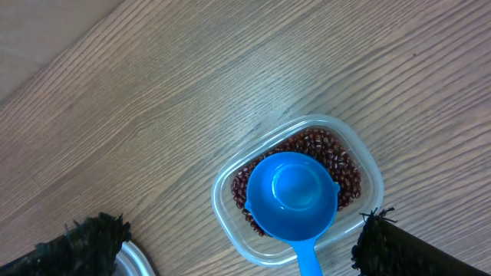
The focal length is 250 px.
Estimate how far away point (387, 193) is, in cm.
29.1
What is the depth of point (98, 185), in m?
0.37
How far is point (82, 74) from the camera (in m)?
0.37
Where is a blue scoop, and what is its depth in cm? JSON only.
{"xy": [292, 187], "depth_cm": 27.2}
